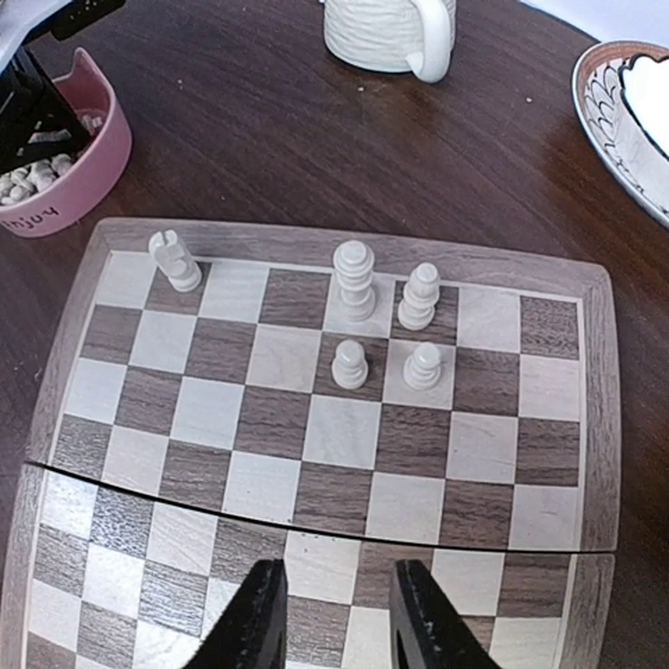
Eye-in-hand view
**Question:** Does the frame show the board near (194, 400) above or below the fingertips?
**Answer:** above

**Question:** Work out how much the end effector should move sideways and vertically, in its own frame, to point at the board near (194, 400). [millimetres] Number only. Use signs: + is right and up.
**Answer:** -64, -26

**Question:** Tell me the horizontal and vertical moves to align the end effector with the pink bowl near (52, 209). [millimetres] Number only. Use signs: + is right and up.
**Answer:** -180, 54

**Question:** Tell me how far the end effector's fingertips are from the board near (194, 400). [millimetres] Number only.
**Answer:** 134

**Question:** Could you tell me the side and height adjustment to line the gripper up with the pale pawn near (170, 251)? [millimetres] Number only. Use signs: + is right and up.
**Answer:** -73, 39

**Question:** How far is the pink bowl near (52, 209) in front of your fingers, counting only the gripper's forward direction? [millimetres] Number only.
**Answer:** 206

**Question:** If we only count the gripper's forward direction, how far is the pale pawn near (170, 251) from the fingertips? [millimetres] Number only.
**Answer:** 135

